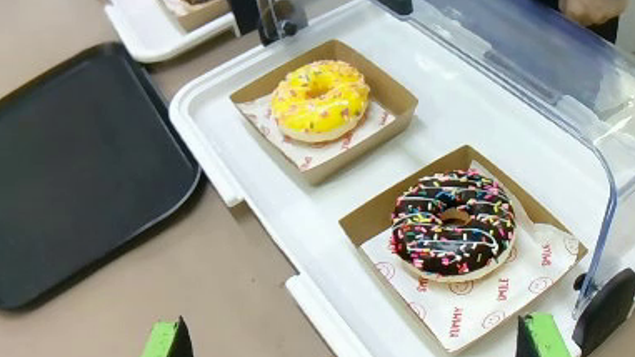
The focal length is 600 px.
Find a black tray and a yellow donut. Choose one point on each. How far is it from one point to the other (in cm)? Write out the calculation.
Black tray: pixel (75, 165), depth: about 58.2 cm
Yellow donut: pixel (319, 102), depth: about 55.2 cm
Gap across the image: about 27.7 cm
Depth gap = 58.2 - 55.2 = 3.0 cm
Straight-line distance = sqrt(gap across the image^2 + depth gap^2) = sqrt(27.7^2 + 3.0^2) = 27.9 cm
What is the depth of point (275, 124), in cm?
56.3
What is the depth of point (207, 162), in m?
0.530
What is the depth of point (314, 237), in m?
0.486
